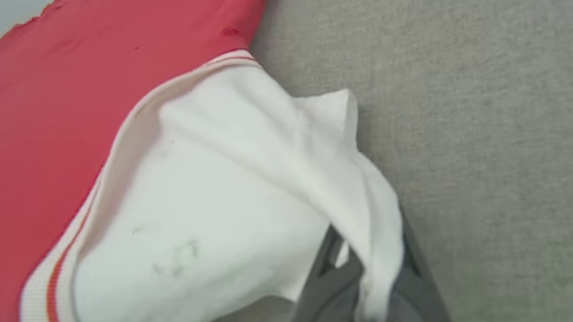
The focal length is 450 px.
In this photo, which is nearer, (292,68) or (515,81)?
(515,81)

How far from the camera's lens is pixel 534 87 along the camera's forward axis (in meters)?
0.15

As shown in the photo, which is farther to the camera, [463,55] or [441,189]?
[463,55]

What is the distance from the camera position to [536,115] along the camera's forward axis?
0.15 m

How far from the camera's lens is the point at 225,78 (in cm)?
17.6

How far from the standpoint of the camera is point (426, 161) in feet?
0.51

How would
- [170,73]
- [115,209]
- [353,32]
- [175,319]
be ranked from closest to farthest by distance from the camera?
[175,319] < [115,209] < [353,32] < [170,73]

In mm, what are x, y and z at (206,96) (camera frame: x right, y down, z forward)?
(-28, -24, 171)

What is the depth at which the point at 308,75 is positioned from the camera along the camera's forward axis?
0.21m

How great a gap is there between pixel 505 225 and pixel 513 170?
0.02 metres

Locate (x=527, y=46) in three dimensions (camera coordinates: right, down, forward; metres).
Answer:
(0.094, -0.046, 0.164)

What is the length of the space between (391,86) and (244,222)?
0.295 feet

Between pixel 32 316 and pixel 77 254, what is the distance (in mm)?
21

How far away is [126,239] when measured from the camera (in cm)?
14.8

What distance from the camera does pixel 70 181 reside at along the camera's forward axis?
23.3cm

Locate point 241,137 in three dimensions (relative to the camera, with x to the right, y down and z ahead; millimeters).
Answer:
(-14, -8, 149)

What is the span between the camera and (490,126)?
0.15 meters

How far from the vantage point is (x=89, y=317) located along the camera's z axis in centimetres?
13.9

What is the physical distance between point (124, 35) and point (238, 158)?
0.21 metres

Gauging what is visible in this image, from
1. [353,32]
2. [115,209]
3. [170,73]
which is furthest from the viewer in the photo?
[170,73]

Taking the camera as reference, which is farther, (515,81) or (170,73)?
(170,73)

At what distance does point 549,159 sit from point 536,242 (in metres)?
0.03

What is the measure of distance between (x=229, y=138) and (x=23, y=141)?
0.19 metres
